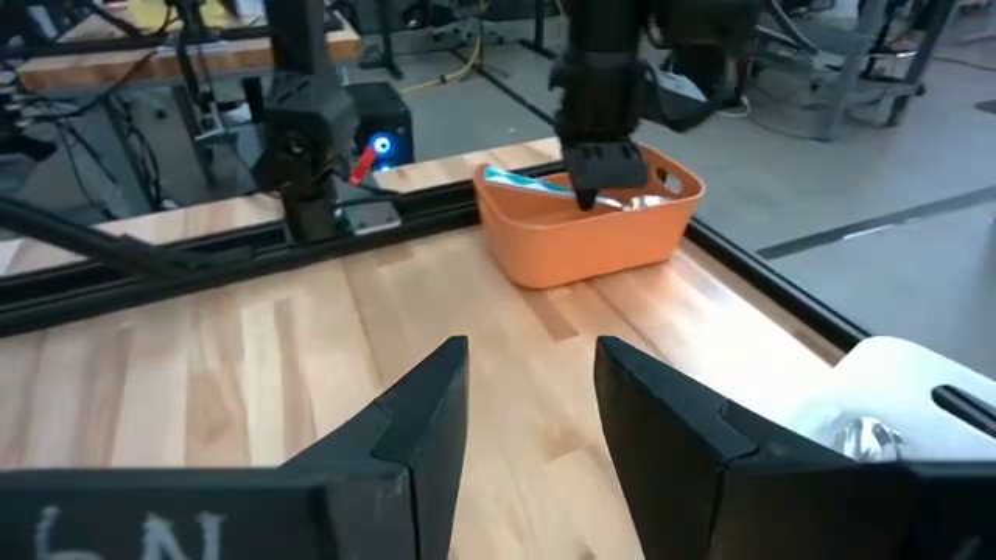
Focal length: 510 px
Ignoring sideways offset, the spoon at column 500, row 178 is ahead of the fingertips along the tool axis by 42.0 cm.
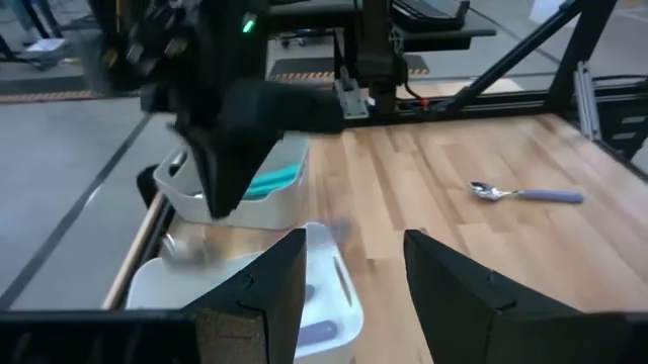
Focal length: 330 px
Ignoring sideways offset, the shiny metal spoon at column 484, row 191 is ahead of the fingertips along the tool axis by 35.5 cm.
